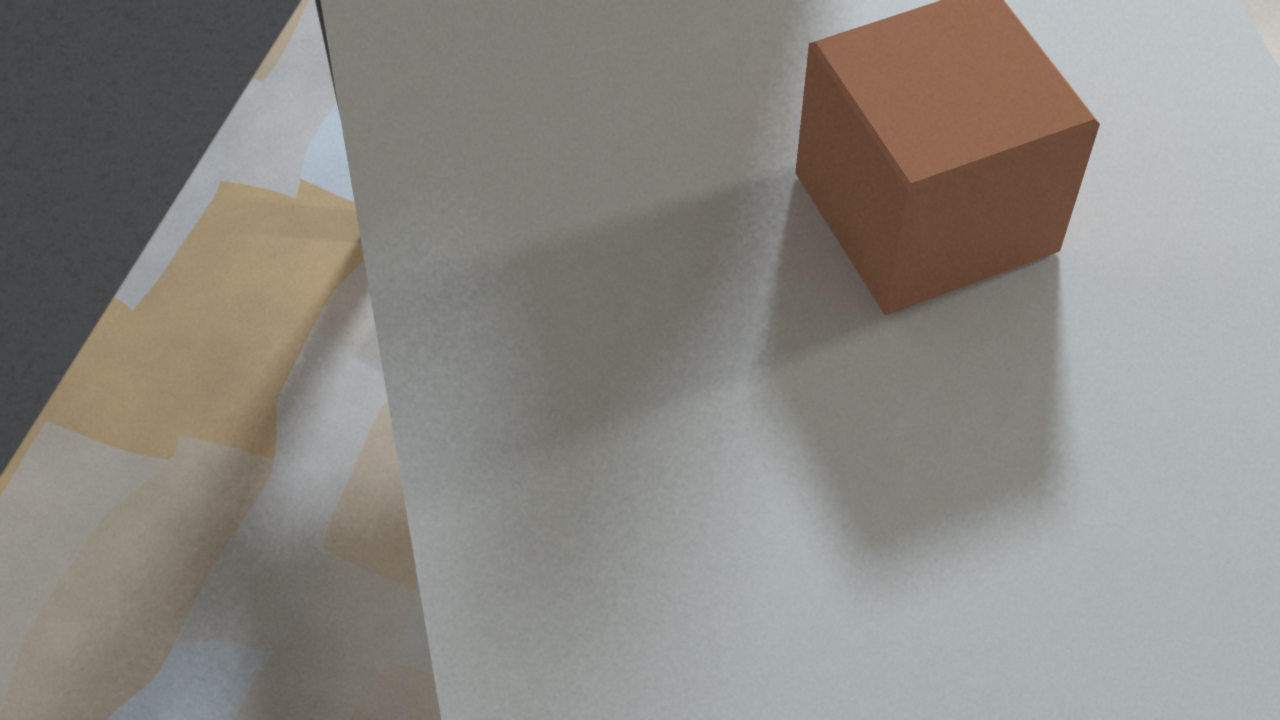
[request] Work out which of pixel (162, 390) and the cube at pixel (941, 147) is closer to the camera.
[reply] cube at pixel (941, 147)
[request] I'm trying to tell which is farther from the camera, pixel (905, 58) or pixel (419, 647).
[reply] pixel (419, 647)
[request] From where this photo was taken, how far away is pixel (71, 649), in m? Digits only.
[reply] 0.716
[request] Can you tell me which is farther away, pixel (455, 604) or pixel (512, 197)?
[reply] pixel (512, 197)
[request] What's the distance to pixel (127, 34) from the camera position, in m? Digits only.
[reply] 1.797
[request] Between the cube at pixel (941, 147) and pixel (419, 647), what's the distance, in m? Digits only.
[reply] 0.450
[request] Measure the straight-line distance from pixel (127, 34) to pixel (455, 604). Report lengths in m. Digits only.
[reply] 1.608
